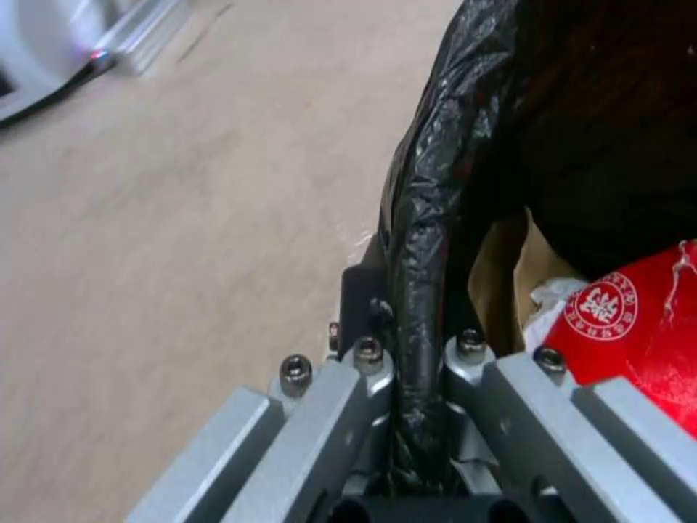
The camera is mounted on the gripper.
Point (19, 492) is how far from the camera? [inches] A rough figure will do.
17 inches
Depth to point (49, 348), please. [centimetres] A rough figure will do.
53 centimetres
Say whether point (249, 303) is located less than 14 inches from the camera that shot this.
no
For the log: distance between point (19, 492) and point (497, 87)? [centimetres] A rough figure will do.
61 centimetres
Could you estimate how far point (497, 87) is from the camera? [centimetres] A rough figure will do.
14 centimetres
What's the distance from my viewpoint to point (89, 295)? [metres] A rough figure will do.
0.57 metres
